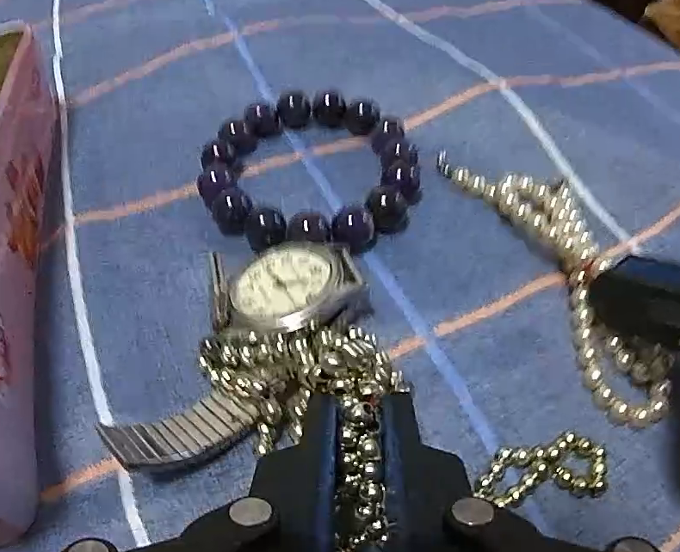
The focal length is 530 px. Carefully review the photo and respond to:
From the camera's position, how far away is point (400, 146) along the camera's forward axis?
186 millimetres

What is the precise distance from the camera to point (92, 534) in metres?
0.112

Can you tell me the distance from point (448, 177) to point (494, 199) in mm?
21

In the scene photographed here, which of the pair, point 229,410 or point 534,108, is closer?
point 229,410

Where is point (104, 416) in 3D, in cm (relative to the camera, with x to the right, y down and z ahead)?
(-6.5, 3.9, 13.3)

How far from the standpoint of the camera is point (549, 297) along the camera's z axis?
0.533 feet

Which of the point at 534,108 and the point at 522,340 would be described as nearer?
the point at 522,340

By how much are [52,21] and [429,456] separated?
32.3 centimetres

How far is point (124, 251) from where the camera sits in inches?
6.66

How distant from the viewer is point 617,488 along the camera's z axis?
0.121 metres

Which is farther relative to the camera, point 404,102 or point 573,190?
point 404,102

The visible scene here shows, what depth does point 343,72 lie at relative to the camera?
0.766ft

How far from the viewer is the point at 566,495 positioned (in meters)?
0.121

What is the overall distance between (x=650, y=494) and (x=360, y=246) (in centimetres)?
11.6

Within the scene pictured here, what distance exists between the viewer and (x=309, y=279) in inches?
5.73

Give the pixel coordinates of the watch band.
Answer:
(177, 437)

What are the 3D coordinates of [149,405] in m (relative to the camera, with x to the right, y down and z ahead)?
(-0.052, 0.035, 0.136)
